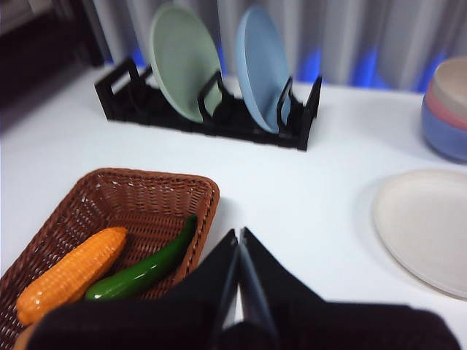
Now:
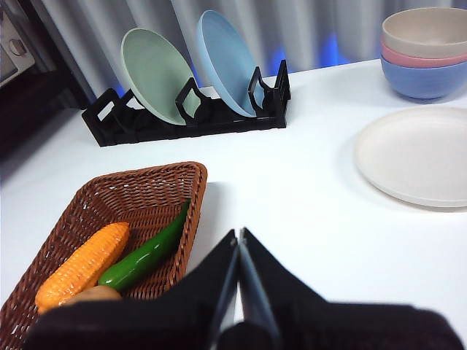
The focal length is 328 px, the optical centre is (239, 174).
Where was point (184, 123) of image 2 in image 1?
[202, 120]
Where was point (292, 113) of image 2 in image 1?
[315, 135]
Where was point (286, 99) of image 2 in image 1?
[312, 118]
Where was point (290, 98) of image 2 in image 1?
[316, 116]
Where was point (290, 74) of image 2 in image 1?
[321, 90]
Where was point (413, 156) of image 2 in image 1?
[433, 223]
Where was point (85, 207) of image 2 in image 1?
[84, 199]
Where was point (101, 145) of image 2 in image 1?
[108, 118]
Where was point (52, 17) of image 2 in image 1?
out of view
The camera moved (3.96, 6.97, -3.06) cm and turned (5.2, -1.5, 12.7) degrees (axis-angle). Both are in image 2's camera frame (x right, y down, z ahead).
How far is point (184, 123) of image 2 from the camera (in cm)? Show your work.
In image 1: (202, 120)
Lens distortion: small
Without the rotation = (202, 120) rotated by (-5.2, 1.5, -12.7) degrees = (203, 158)
Parallax in y = 158 − 123 = 35 px
Pixels from centre = 158 − 174 = -16 px
Depth = (focal length × move down − pixels from centre × move ahead) ÷ parallax = (328 × 6.97 − (-16) × (-3.06)) ÷ 35 = (2286.16 − 48.96) ÷ 35 = 2237.2 ÷ 35 = 63.9 cm
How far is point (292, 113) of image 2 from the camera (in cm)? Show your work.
In image 1: (315, 135)
Lens distortion: small
Without the rotation = (315, 135) rotated by (-5.2, 1.5, -12.7) degrees = (316, 148)
Parallax in y = 148 − 113 = 35 px
Pixels from centre = 148 − 174 = -26 px
Depth = (focal length × move down − pixels from centre × move ahead) ÷ parallax = (328 × 6.97 − (-26) × (-3.06)) ÷ 35 = (2286.16 − 79.56) ÷ 35 = 2206.6 ÷ 35 = 63.0 cm
